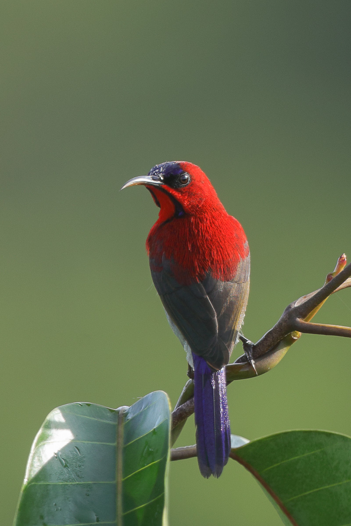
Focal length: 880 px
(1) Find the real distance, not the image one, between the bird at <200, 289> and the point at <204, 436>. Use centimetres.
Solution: 5.2 cm.
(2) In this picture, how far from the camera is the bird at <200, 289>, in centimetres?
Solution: 27.7 cm.
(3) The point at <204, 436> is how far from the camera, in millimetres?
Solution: 243 mm.
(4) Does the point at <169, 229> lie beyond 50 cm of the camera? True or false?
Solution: False.
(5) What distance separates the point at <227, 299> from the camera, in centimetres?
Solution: 27.8 cm.
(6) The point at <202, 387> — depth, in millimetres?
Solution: 251 mm.
